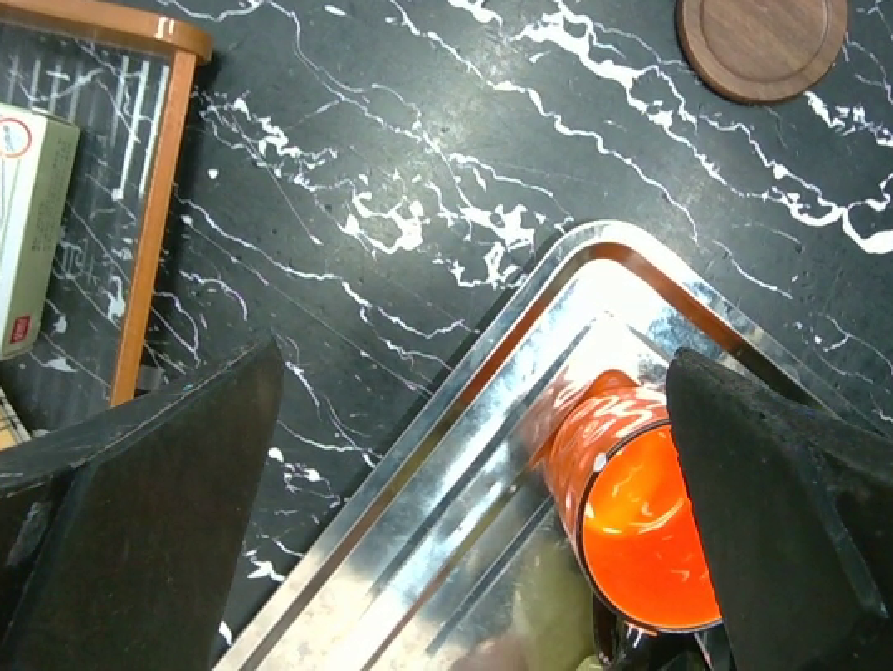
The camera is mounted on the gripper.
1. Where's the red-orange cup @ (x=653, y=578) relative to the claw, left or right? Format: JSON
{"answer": "right"}
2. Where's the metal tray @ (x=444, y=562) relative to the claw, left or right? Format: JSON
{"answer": "left"}
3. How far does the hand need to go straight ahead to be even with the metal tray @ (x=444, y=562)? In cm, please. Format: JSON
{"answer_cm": 2.4}
